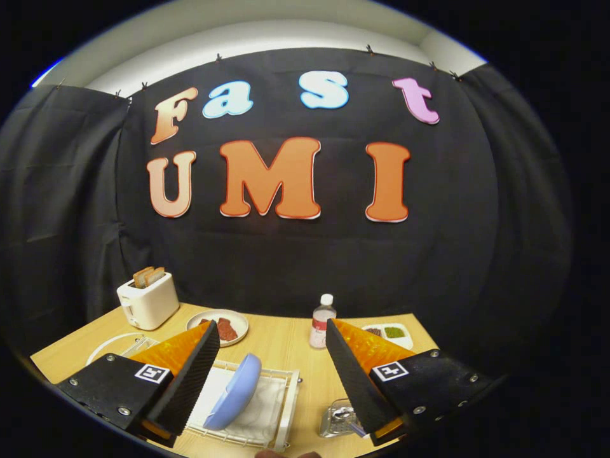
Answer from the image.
For this image, determine the depth of the point at column 360, row 268.
Answer:
67.3 cm.
Estimate the camera's range to the point at column 140, row 177.
Answer:
72.3 cm.
Is the separation between the point at column 295, row 217 and the camera under 37 cm? True or false?
Answer:
False.
What's the depth of the pale wooden bench located at column 278, row 346 in this frame?
Answer:
47.9 cm.
Estimate how far from the lens the point at column 284, row 247 is.
Answer:
69.2 cm.
Find the distance between the point at column 429, row 182 and the camera.
Answer:
61.6 cm.
Distance of the point at column 282, row 232 from the lens?
Answer:
68.6 cm.
